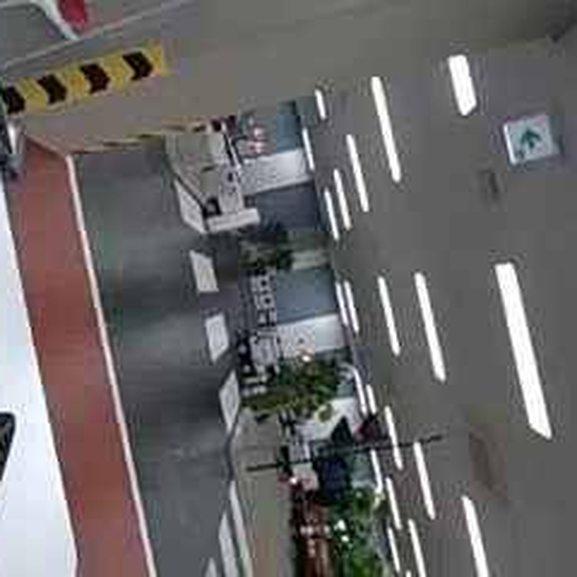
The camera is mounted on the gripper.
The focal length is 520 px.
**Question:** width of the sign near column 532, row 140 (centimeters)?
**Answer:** Around 21.6 centimeters

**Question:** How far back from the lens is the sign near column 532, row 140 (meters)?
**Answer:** Around 2.765 meters

